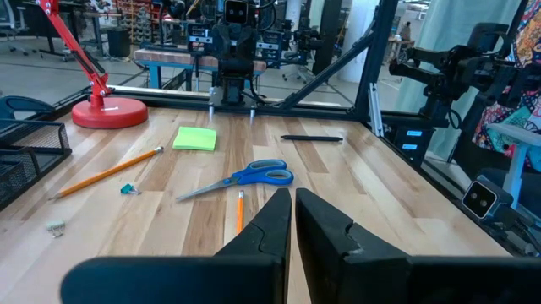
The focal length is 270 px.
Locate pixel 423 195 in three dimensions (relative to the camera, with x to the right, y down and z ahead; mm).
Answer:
(251, 68, 453)

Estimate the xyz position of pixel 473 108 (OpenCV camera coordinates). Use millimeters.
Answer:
(1694, -388, 2279)

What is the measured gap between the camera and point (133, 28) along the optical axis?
5214 mm

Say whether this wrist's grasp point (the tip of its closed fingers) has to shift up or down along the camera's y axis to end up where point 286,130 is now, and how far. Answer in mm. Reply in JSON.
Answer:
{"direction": "up", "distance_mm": 77}

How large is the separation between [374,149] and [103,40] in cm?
643.5

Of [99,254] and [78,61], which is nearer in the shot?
[99,254]

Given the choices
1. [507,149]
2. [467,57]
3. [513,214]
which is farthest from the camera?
[507,149]

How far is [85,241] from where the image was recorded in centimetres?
29.0

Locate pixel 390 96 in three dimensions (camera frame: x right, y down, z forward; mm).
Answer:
(1526, -745, 3511)

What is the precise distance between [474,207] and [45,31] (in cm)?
627.8

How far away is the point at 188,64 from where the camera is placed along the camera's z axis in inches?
65.00

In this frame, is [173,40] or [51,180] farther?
[173,40]

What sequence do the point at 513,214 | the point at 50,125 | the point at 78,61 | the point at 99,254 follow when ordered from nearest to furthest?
1. the point at 99,254
2. the point at 513,214
3. the point at 50,125
4. the point at 78,61

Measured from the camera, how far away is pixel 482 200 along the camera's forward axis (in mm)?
389

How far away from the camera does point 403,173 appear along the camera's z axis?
20.37 inches

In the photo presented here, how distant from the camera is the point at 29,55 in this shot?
475.4 centimetres

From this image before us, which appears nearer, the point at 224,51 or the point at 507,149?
the point at 224,51

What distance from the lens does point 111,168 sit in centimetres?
42.2

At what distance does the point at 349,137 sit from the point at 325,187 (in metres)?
0.259

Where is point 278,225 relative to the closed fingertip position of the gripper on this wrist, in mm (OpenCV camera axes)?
(-8, 0, -37)

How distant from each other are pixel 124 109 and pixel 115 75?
170.02 inches

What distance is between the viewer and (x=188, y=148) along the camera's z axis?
0.509 m

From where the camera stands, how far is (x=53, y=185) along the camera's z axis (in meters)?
0.370

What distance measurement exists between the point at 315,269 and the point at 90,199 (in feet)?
1.216

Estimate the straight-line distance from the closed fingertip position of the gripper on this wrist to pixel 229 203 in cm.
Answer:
28.2

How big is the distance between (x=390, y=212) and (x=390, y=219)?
0.057 ft

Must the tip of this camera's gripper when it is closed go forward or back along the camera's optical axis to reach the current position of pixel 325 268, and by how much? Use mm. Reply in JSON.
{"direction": "back", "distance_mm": 39}
